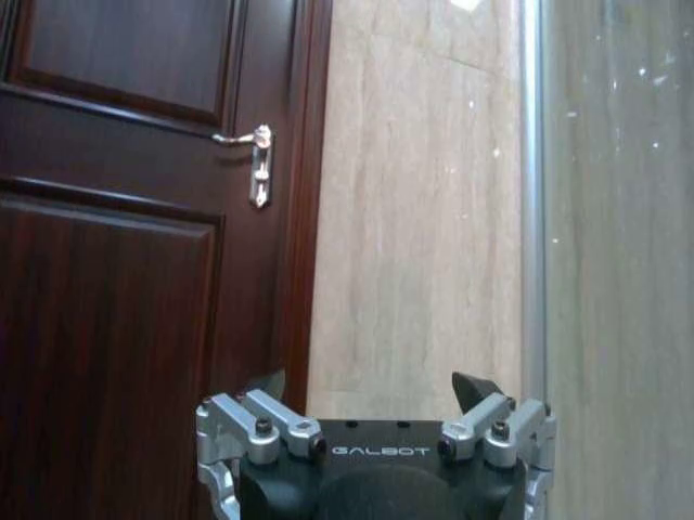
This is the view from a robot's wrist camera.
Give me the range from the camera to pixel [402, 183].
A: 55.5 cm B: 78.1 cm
B

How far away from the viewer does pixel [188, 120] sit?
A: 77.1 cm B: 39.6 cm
A

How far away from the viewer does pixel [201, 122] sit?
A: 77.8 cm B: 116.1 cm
A

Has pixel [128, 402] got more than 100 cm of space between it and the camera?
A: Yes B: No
B

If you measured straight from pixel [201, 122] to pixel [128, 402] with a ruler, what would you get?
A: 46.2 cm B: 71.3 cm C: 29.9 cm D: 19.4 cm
A

